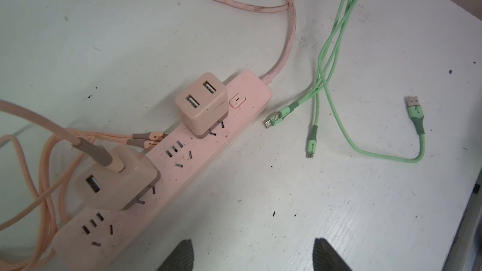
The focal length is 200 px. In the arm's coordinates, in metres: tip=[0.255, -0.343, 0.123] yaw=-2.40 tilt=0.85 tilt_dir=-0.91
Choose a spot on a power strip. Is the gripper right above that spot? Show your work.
Power strip: pixel (98, 233)
Where the gripper would land: (245, 234)
Error right in the image ≈ -0.121 m
Error up in the image ≈ 0.004 m
Image right, in the arm's axes = (cos(yaw), sin(yaw)) = (cos(-2.40), sin(-2.40)) = (-0.737, -0.675)
Image up, in the arm's axes = (-sin(yaw), cos(yaw)) = (0.675, -0.737)
Move = error right × image right + error up × image up = -0.121 × (-0.737, -0.675) + 0.004 × (0.675, -0.737) = (0.092, 0.079) m
New position = tip + move = (0.255, -0.343) + (0.092, 0.079) = (0.347, -0.264) m
Length of the move = √(0.092² + 0.079²) = 0.121 m
Lined up (within 0.02 m)? 0.121 ≥ 0.02, so no
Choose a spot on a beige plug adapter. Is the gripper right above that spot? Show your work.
Beige plug adapter: pixel (201, 102)
Where the gripper would land: (245, 234)
Error right in the image ≈ -0.039 m
Error up in the image ≈ 0.095 m
Image right, in the arm's axes = (cos(yaw), sin(yaw)) = (cos(-2.40), sin(-2.40)) = (-0.737, -0.675)
Image up, in the arm's axes = (-sin(yaw), cos(yaw)) = (0.675, -0.737)
Move = error right × image right + error up × image up = -0.039 × (-0.737, -0.675) + 0.095 × (0.675, -0.737) = (0.093, -0.044) m
New position = tip + move = (0.255, -0.343) + (0.093, -0.044) = (0.348, -0.387) m
Length of the move = √(0.093² + (-0.044)²) = 0.103 m
Lined up (within 0.02 m)? 0.103 ≥ 0.02, so no
